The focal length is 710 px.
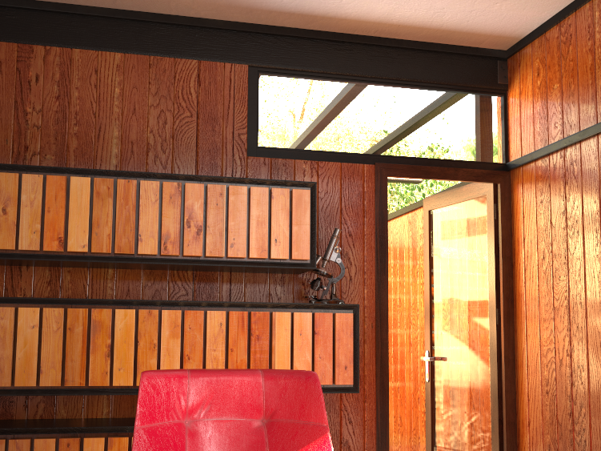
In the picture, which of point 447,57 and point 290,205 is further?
point 447,57

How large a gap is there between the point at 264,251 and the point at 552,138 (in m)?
1.49

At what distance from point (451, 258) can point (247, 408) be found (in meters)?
2.19

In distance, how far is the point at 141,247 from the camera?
293 centimetres

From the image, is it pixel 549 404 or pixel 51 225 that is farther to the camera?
pixel 549 404

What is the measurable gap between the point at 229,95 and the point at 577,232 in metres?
1.73

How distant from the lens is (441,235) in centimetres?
422

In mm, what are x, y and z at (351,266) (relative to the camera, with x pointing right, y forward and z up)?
(251, 3483, -201)

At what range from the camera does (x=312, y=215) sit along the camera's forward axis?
125 inches

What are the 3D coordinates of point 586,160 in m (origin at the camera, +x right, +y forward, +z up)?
(1.25, 3.16, 0.28)

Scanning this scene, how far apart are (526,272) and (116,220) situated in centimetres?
201

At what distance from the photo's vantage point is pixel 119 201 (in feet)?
9.64

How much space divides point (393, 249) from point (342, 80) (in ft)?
6.48

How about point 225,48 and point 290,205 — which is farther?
point 225,48

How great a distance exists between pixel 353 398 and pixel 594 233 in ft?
4.32

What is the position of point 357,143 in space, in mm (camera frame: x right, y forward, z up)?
(286, 3611, 410)

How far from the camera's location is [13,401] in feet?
9.88

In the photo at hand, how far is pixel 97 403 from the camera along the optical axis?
310 cm

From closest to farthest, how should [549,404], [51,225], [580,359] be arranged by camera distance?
[51,225] < [580,359] < [549,404]

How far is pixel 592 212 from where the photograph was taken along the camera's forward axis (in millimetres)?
3097

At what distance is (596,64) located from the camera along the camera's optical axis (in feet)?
10.3

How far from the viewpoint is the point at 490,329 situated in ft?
12.3

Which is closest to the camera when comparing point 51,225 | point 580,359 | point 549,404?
point 51,225
